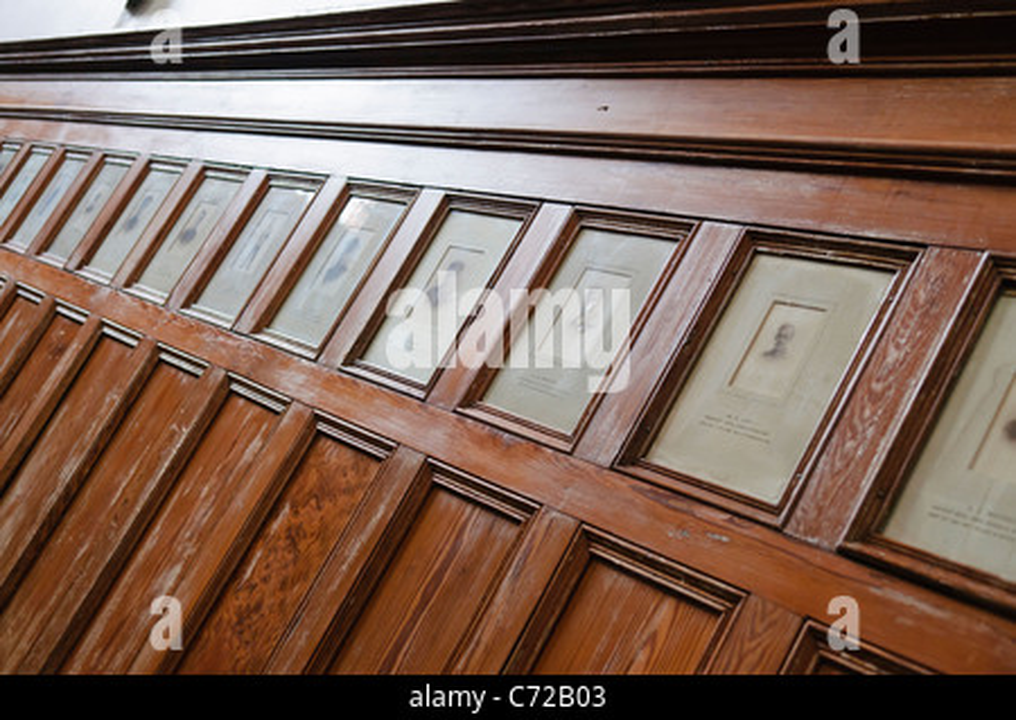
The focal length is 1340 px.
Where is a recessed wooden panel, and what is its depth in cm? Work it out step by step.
Position in the image: (174, 536)
Opposite edges: (89, 671), (258, 405)
Span in the image = √((258 − 89)² + (671 − 405)²) = 315 px
Physical span ≈ 39.3 cm
Depth = focal length × physical span ÷ span in the image = 1340 × 39.3 ÷ 315 = 167.2 cm
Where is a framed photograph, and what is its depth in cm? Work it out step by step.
Position in the image: (768, 375)
Opposite edges: (694, 484), (845, 262)
Span in the image = √((845 − 694)² + (484 − 262)²) = 268 px
Physical span ≈ 26.7 cm
Depth = focal length × physical span ÷ span in the image = 1340 × 26.7 ÷ 268 = 133.5 cm
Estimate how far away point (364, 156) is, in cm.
187.0
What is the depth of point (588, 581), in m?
1.33
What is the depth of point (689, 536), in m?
1.29
